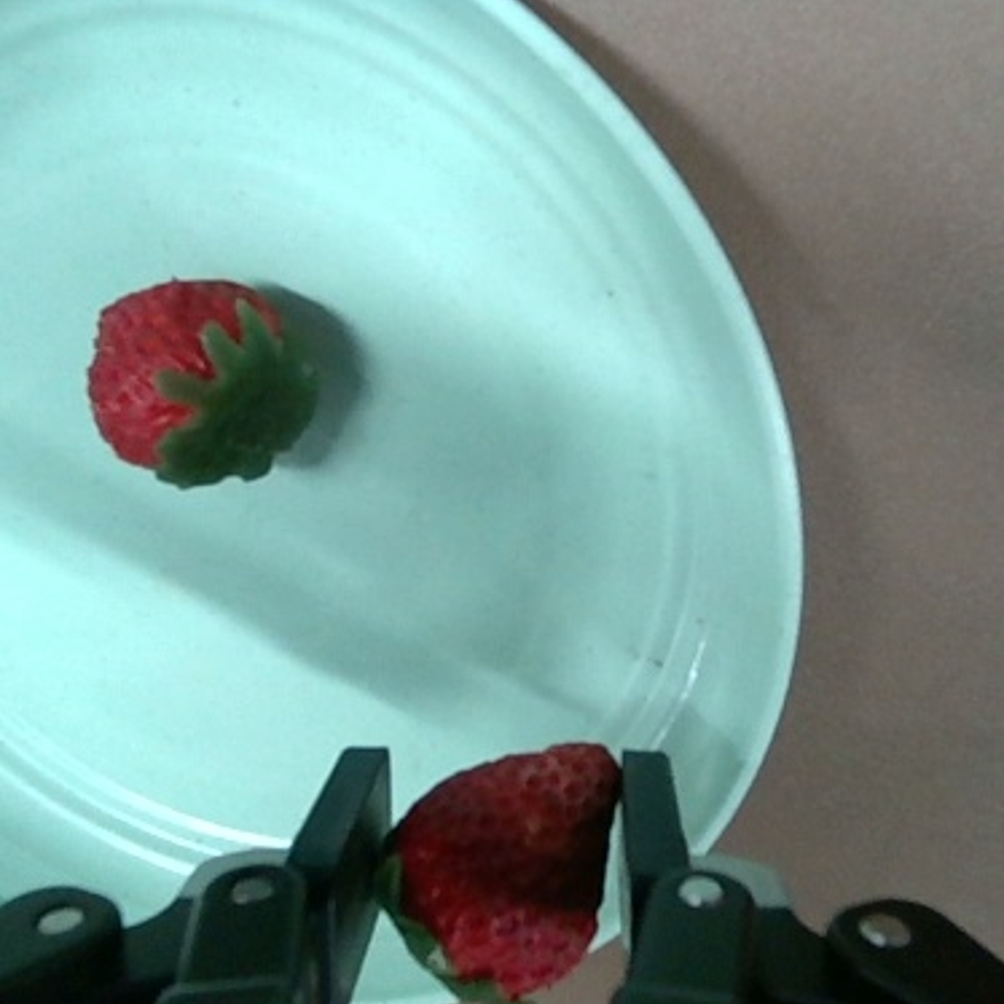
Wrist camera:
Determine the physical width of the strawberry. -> 30 mm
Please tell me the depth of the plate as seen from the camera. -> 154 mm
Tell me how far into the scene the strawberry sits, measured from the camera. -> 137 mm
